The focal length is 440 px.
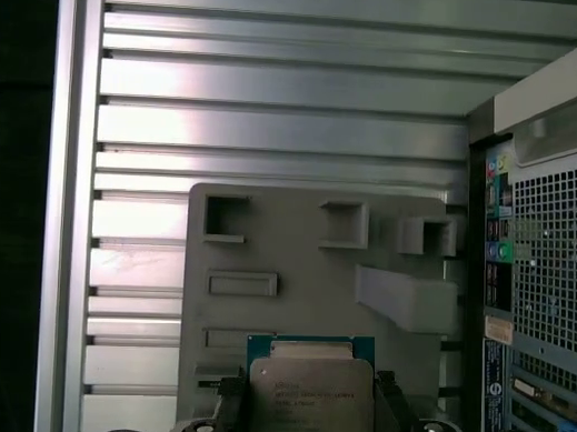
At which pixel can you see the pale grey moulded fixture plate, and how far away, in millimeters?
(286, 251), 367 millimeters

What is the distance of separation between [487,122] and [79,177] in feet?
1.090

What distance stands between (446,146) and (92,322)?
0.337 m

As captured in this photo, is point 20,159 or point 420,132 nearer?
point 420,132

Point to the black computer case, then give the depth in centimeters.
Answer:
(558, 251), 28.6 centimeters

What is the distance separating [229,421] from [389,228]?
11.06 inches

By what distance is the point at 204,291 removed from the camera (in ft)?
1.170

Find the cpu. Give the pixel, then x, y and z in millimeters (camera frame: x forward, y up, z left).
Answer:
(308,410), at (149, -66, -7)

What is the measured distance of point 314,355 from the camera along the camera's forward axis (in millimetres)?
152

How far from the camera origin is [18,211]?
1152mm

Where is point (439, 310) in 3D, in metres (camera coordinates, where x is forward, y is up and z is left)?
(0.232, -0.050, -0.080)

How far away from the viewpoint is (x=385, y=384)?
144 millimetres

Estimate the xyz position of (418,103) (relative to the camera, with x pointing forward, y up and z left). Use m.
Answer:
(0.392, 0.099, -0.115)

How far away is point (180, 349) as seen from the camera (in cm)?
35.4

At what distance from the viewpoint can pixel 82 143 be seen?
0.364 metres

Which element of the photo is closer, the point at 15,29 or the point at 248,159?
the point at 248,159

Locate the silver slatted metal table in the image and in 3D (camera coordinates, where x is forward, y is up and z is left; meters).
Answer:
(265,96), at (0.380, 0.103, 0.020)

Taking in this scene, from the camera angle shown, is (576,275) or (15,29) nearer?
(576,275)

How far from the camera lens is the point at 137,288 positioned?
0.363m

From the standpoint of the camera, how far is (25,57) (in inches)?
45.49

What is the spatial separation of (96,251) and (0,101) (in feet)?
3.450
